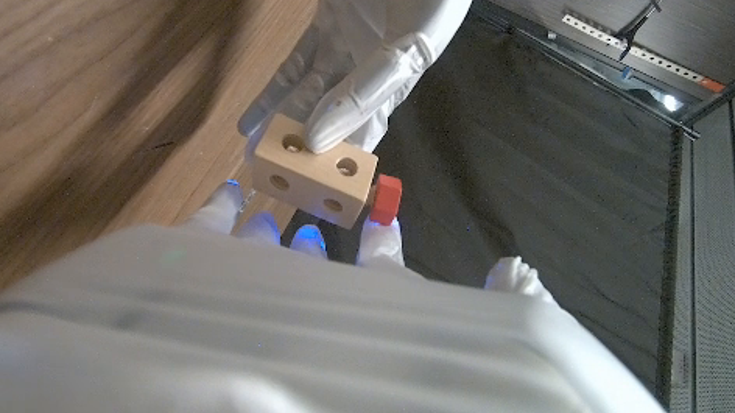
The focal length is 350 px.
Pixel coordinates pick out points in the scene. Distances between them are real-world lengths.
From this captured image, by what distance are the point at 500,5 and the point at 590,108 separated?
4.478 feet

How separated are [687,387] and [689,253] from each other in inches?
21.73

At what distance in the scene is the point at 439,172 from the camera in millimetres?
820

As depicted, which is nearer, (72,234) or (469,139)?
(72,234)

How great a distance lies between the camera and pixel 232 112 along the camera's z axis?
0.304m

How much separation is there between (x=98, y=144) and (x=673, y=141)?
1.292 meters

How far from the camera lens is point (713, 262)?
5.042 ft

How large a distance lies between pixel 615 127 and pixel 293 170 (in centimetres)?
110.5

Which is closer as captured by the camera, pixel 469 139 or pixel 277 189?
pixel 277 189

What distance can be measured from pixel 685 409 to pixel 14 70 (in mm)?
1841

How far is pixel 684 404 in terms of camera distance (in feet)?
4.324

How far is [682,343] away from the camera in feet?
4.725

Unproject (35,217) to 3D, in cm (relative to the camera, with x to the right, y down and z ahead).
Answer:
(-17.3, 0.5, 16.8)

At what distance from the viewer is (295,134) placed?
6.24 inches

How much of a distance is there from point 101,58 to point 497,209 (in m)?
0.783

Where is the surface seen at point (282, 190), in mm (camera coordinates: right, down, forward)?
(-42, -7, 167)

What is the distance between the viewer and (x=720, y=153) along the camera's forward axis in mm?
1767

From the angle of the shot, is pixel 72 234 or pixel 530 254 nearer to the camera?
pixel 72 234

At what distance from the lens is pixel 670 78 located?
192.0 cm

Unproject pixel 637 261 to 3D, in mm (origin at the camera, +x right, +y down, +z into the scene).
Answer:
(608, 112, 840)

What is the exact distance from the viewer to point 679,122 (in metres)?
1.045

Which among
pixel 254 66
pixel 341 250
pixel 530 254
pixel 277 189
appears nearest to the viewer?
pixel 277 189

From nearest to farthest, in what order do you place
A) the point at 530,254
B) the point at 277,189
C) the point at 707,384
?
the point at 277,189, the point at 530,254, the point at 707,384
